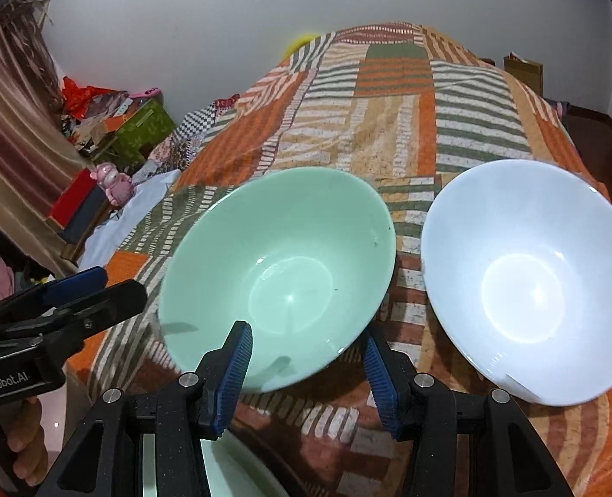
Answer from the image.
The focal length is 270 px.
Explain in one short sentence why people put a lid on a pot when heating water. A lid keeps heat and steam in, so the water boils faster.
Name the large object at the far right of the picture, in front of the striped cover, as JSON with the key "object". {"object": "white bowl"}
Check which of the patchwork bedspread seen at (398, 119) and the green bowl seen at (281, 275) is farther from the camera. the patchwork bedspread
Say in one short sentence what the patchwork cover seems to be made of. It seems to be made of woven fabric.
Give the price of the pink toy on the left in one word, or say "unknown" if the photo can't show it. Unknown
